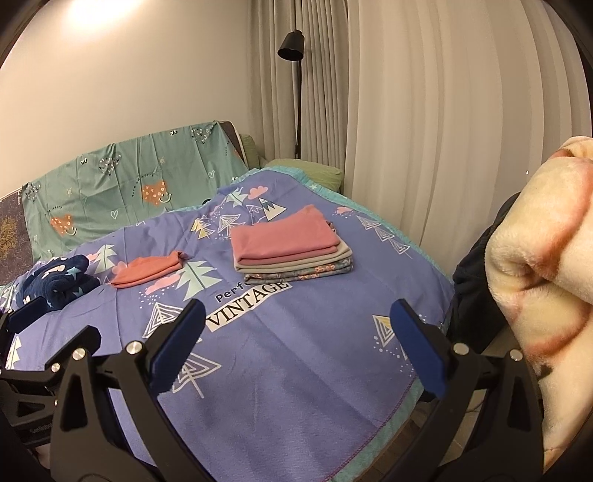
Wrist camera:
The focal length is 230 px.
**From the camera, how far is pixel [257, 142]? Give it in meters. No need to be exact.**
Around 1.56 m.

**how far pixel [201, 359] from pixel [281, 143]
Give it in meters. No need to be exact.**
My estimate is 1.36 m.

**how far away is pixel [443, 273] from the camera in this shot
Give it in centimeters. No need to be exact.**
Around 58 cm.

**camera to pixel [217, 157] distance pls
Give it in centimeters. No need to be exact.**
Roughly 121 cm.

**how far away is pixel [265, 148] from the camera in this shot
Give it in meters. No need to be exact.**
1.54 m.

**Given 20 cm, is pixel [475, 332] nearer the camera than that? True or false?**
False

